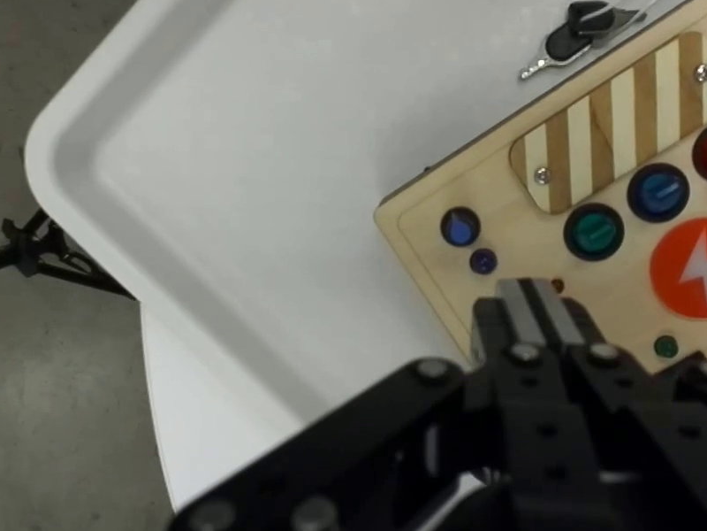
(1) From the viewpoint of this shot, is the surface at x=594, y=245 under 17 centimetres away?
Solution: Nope
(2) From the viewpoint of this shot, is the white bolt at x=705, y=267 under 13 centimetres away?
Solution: Nope
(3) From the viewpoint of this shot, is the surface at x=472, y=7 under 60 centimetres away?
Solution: Yep
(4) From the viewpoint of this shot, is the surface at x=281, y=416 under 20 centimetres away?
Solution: Nope
